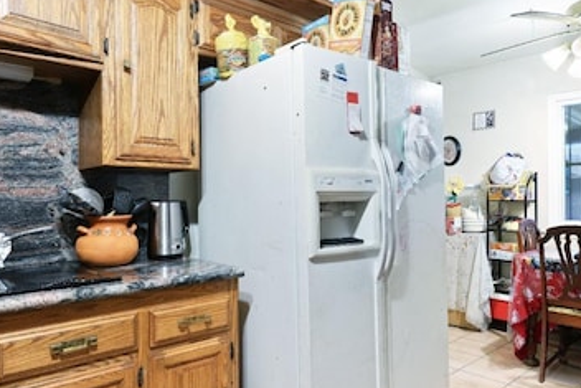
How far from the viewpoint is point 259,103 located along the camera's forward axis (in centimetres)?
166

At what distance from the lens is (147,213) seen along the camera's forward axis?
6.41 feet

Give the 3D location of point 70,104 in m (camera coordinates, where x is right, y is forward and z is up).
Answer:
(-0.96, 1.96, 0.39)

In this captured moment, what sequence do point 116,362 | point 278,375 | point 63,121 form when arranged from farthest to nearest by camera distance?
point 63,121, point 278,375, point 116,362

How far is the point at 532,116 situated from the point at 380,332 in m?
3.48

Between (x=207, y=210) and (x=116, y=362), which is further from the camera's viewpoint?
(x=207, y=210)

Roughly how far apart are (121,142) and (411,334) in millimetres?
1454

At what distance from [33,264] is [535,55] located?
445cm

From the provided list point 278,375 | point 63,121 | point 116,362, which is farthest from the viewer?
point 63,121

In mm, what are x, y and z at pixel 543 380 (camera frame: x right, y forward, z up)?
(1585, 2589, -1166)

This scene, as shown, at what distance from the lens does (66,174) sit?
1.93 meters

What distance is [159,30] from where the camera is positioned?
6.01 ft

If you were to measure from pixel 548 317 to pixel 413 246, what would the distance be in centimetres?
144

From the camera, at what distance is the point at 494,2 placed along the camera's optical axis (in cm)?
306

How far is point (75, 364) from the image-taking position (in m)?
1.30

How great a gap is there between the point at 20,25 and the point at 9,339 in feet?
3.42

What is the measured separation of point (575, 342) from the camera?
10.1ft

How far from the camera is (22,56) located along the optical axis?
159 centimetres

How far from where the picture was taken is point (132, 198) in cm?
190

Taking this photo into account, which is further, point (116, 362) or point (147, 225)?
point (147, 225)

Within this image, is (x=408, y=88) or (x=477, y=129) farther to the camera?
(x=477, y=129)

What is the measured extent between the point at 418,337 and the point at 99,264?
1.38 metres

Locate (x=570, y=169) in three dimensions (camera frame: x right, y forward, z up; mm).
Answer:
(2735, 4093, 236)
